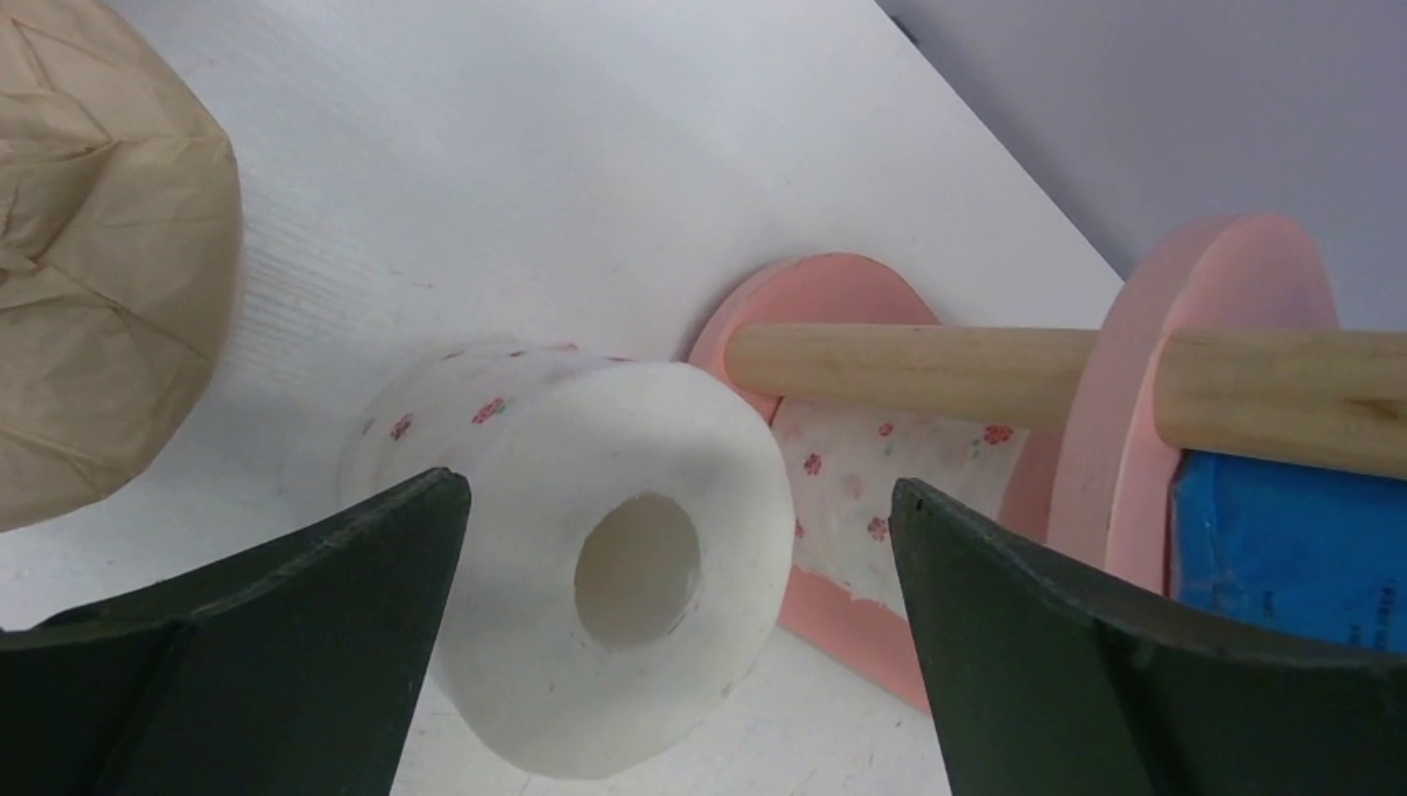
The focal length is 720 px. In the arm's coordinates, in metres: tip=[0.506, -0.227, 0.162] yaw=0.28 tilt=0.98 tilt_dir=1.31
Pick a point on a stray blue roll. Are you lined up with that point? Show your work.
Stray blue roll: pixel (1286, 531)
Spot straight below the gripper: (601, 467)
Offset right in the picture ≈ 0.117 m
Offset up in the picture ≈ -0.012 m
Picture right, in the arm's axes = (cos(yaw), sin(yaw)) = (cos(0.28), sin(0.28)) = (0.961, 0.276)
Picture up, in the arm's axes = (-sin(yaw), cos(yaw)) = (-0.276, 0.961)
Move = offset right · picture right + offset up · picture up = 0.117 · (0.961, 0.276) + (-0.012) · (-0.276, 0.961) = (0.116, 0.021) m
Goal = tip + move = (0.506, -0.227) + (0.116, 0.021) = (0.622, -0.206) m
Length of the move = √(0.116² + 0.021²) = 0.118 m
Lined up (within 0.02 m)? 0.118 ≥ 0.02, so no
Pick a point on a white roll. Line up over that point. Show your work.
White roll: pixel (613, 606)
Spot straight below the gripper: (601, 467)
Offset right in the picture ≈ 0.008 m
Offset up in the picture ≈ -0.039 m
Picture right, in the arm's axes = (cos(yaw), sin(yaw)) = (cos(0.28), sin(0.28)) = (0.961, 0.276)
Picture up, in the arm's axes = (-sin(yaw), cos(yaw)) = (-0.276, 0.961)
Move = offset right · picture right + offset up · picture up = 0.008 · (0.961, 0.276) + (-0.039) · (-0.276, 0.961) = (0.018, -0.035) m
Goal = tip + move = (0.506, -0.227) + (0.018, -0.035) = (0.524, -0.262) m
Length of the move = √(0.018² + (-0.035)²) = 0.039 m
Lined up to begin with (within 0.02 m)? 0.039 ≥ 0.02, so no
